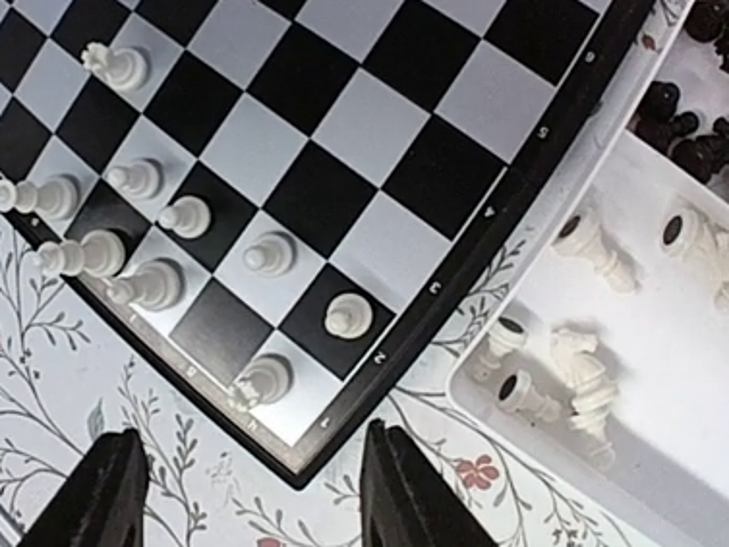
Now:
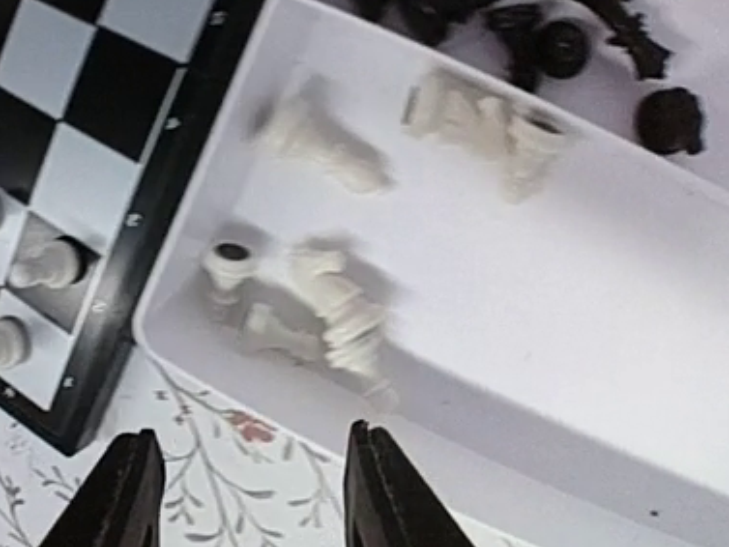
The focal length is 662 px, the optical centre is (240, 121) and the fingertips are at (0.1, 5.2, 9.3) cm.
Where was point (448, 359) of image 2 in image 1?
[649, 431]
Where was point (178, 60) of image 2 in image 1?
[505, 160]
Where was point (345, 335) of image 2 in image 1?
[591, 404]
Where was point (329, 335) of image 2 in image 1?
[577, 402]
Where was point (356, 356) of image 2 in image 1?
[594, 422]
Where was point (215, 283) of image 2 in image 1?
[490, 350]
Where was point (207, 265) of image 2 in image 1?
[491, 334]
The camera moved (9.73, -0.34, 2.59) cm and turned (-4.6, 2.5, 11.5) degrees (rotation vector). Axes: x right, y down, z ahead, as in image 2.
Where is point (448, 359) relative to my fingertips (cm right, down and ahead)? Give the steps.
In image 1: (649, 431)
Lens distortion: too large to triangulate
Depth ≈ 17.8 cm
Right of the camera ≈ 6.1 cm
Down from the camera ≈ 6.9 cm
Offset = (right, down, depth) − fingertips = (6.1, 6.9, 17.8) − (0.1, 5.2, 9.3) = (6.0, 1.7, 8.5) cm
Would closing now pinch that exact spot? no
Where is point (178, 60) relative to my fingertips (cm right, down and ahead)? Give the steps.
In image 1: (505, 160)
Lens distortion: significant, but it mostly cancels in the depth
Without the rotation = (505, 160) rotated by (4.6, -2.5, -11.5) degrees = (470, 57)
Disparity in x = 470 − 178 = 292 px
Pixels from centre = 470 − 240 = 230 px
Depth = (focal length × move right − pixels from centre × move ahead) ÷ disparity = (662 × 9.73 − 230 × 2.59) ÷ 292 = (6441.26 − 595.7) ÷ 292 = 5845.56 ÷ 292 = 20.0 cm
Right of the camera = (x − centre x) × depth ÷ focal length = (178 − 240) × 20.0 ÷ 662 = -1.9 cm
Down from the camera = (y − centre y) × depth ÷ focal length = (60 − 121) × 20.0 ÷ 662 = -1.8 cm
Offset = (right, down, depth) − fingertips = (-1.9, -1.8, 20.0) − (0.1, 5.2, 9.3) = (-2.0, -7.0, 10.7) cm
Would closing now pinch that exact spot? no
